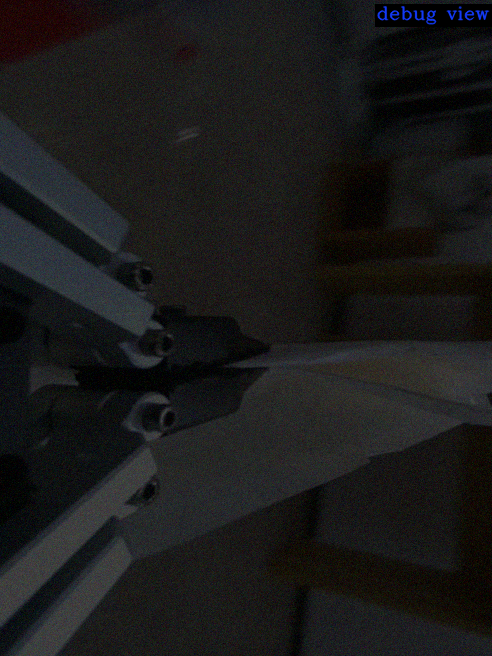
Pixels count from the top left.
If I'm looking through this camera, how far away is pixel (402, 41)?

1.98 m

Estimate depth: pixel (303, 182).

1.54 m

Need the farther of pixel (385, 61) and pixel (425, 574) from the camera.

pixel (385, 61)

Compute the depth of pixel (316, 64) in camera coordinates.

1.62 m

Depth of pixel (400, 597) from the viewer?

1.27 m

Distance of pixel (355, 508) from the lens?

1.75 m

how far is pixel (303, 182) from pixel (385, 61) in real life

1.21 m

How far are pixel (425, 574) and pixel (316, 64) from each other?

2.40 m

